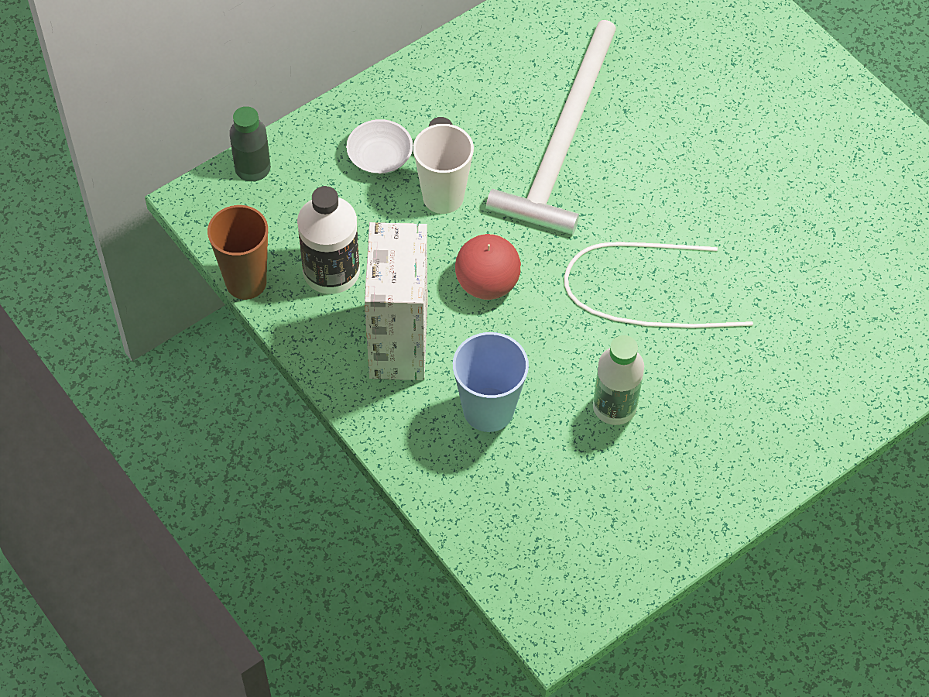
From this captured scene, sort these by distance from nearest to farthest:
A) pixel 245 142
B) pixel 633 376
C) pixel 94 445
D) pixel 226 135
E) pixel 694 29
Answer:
pixel 94 445, pixel 633 376, pixel 245 142, pixel 694 29, pixel 226 135

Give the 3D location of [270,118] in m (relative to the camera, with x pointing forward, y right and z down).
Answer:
(2.738, -0.274, -0.324)

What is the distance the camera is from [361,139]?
7.872ft

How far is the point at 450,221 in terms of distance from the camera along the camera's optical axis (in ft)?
7.716

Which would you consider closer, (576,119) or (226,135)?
(576,119)

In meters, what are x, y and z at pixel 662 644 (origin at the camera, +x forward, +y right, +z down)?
(2.747, 0.280, 0.419)

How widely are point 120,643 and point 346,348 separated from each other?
431 mm

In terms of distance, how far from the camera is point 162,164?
265.5cm

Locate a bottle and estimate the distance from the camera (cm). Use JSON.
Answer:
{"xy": [249, 145], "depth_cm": 231.7}

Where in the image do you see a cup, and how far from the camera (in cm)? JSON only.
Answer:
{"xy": [489, 375], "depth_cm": 221.1}

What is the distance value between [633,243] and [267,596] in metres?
0.817

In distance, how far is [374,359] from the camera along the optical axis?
7.216 ft

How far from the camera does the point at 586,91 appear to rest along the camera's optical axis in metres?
2.427

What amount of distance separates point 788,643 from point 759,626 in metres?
0.046

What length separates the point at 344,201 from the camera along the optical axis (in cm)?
222.8

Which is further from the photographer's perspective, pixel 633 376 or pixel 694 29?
pixel 694 29

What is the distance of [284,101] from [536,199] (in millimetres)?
544

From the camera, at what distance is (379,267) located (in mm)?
2115

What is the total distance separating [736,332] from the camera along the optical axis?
227.5 cm
